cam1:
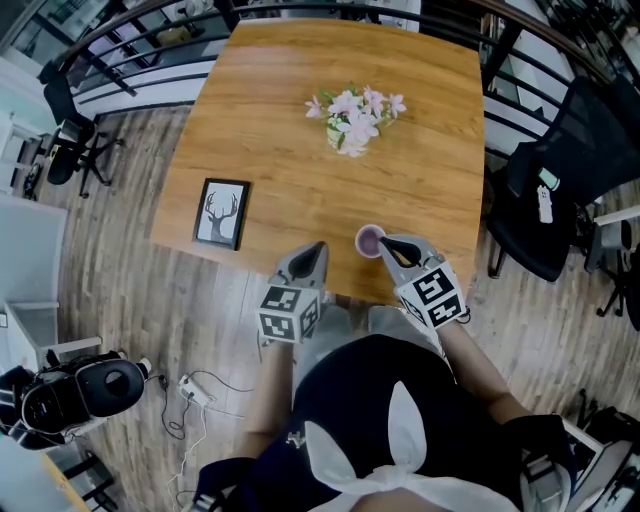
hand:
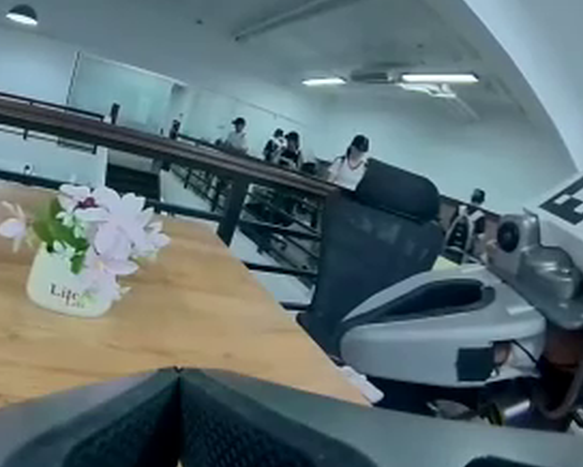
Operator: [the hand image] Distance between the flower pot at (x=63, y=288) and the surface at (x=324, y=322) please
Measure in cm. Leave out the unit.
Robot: 97.2
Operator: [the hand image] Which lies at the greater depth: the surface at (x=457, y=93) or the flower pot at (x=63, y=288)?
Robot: surface at (x=457, y=93)
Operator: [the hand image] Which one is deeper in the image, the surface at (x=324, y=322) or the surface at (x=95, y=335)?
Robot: surface at (x=324, y=322)
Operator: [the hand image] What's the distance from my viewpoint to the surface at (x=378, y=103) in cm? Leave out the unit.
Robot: 618.6
